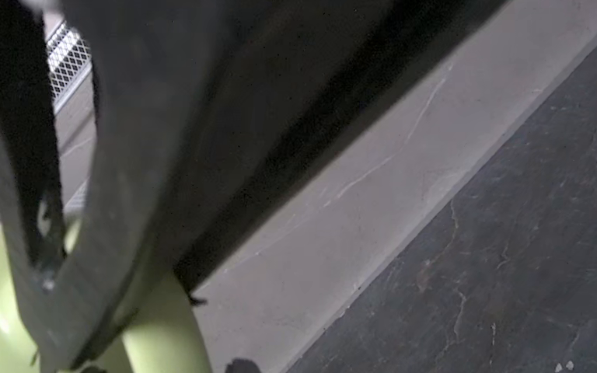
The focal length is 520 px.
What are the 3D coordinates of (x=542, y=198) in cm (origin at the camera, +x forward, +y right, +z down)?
(53.0, 20.1, 0.4)

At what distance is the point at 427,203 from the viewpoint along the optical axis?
2.134 ft

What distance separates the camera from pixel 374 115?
0.236 ft

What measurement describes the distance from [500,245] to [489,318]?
69mm

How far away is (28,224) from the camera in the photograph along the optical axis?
0.075 meters

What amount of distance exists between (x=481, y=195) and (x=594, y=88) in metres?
0.134

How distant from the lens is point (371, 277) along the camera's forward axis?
65.4 centimetres

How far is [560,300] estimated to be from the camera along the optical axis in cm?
45.9

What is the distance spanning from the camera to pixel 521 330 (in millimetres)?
465

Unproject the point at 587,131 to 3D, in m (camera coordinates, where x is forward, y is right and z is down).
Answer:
(0.541, 0.243, -0.052)

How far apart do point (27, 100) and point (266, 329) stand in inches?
23.95

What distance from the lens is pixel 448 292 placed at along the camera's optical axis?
0.541 metres

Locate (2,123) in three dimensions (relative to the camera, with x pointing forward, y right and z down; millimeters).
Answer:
(68, -43, -8)

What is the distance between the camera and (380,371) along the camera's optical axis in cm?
53.9

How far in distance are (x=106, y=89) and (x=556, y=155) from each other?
1.834 feet

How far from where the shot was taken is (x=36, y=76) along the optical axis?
0.071 metres
